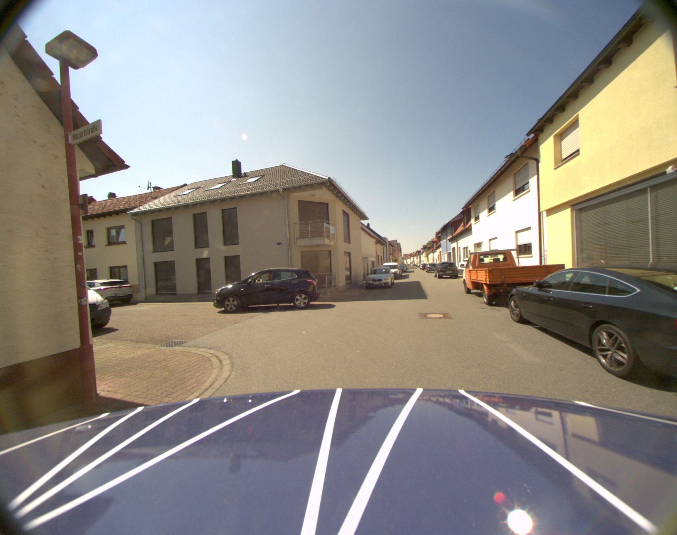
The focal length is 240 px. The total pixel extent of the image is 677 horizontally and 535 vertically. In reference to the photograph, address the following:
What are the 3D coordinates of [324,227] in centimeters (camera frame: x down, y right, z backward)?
(-224, -82, -1257)

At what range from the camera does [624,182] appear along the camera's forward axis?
5.88m

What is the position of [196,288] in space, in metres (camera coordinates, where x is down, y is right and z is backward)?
(1.13, -9.16, -15.15)

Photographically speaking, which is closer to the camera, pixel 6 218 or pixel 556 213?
pixel 6 218

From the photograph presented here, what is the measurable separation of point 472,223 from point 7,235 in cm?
2414

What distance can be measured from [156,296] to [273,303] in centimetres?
1229

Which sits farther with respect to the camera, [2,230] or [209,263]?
[209,263]

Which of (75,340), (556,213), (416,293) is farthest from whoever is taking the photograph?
(416,293)

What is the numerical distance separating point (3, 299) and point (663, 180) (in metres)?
11.2

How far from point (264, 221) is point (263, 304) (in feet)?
20.7

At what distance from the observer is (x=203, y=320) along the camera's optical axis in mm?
8377

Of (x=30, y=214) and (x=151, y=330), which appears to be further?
(x=151, y=330)

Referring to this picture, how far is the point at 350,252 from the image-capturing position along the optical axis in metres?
17.5

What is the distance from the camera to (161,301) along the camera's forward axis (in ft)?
52.4

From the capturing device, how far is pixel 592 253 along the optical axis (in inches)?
298

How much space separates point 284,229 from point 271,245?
1.19 metres

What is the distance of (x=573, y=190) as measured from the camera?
7678 mm

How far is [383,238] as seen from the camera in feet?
145

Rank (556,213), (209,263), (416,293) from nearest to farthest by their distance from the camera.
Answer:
(556,213), (416,293), (209,263)

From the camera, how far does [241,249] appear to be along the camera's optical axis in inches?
552

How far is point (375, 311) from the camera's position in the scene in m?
8.59

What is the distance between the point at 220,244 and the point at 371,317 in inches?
441

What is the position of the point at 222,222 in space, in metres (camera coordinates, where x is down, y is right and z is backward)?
(-2.87, -7.06, -14.37)
